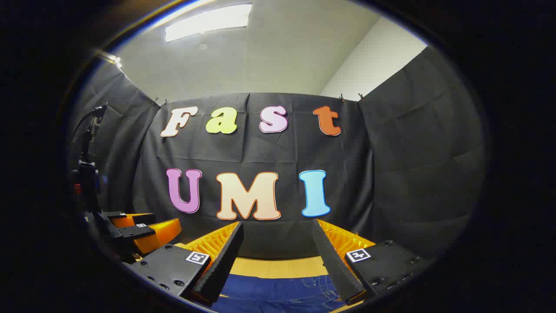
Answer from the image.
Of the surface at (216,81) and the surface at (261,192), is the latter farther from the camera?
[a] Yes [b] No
[b]
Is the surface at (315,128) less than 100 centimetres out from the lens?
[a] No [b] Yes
[b]
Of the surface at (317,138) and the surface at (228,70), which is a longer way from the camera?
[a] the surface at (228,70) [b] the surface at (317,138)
[a]
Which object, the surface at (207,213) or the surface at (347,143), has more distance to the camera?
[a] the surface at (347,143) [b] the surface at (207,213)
[a]
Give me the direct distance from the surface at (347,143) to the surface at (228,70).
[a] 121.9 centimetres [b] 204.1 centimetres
[b]
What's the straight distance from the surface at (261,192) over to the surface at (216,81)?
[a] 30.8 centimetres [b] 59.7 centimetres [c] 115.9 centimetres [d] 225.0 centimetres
[d]
